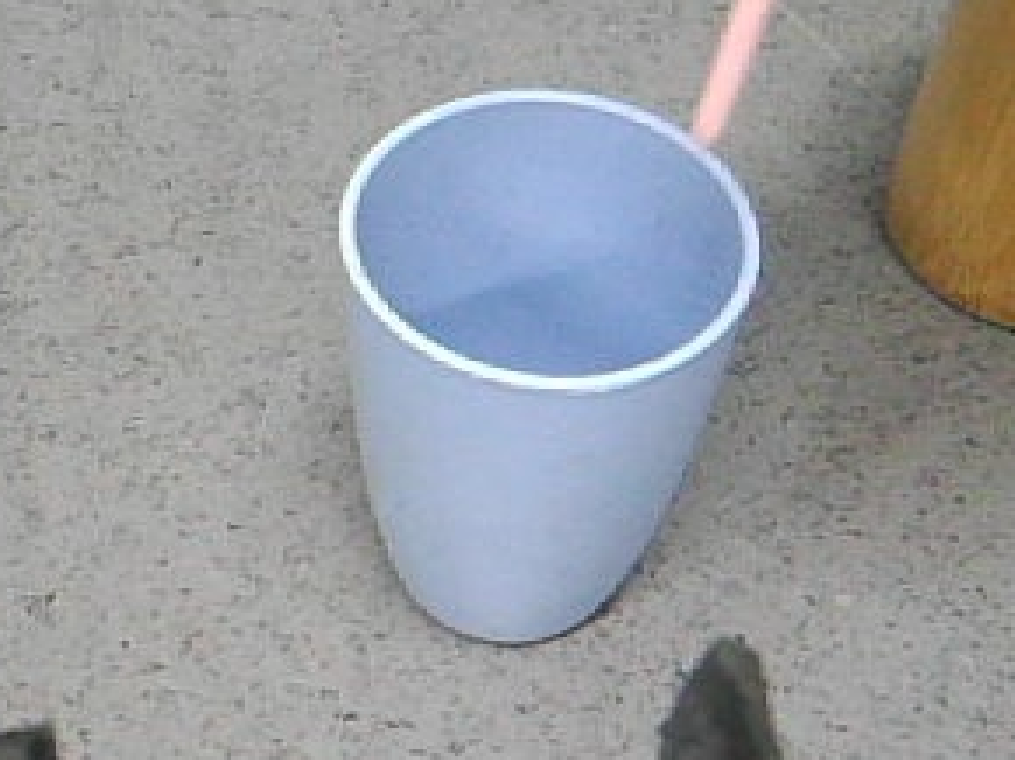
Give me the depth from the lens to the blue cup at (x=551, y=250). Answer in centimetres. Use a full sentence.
The camera sees the blue cup at (x=551, y=250) at a depth of 36.7 cm.

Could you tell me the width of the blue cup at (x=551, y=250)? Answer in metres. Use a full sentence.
The width of the blue cup at (x=551, y=250) is 0.069 m.

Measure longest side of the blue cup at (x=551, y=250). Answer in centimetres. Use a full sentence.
The overall length of the blue cup at (x=551, y=250) works out to 11.2 cm.

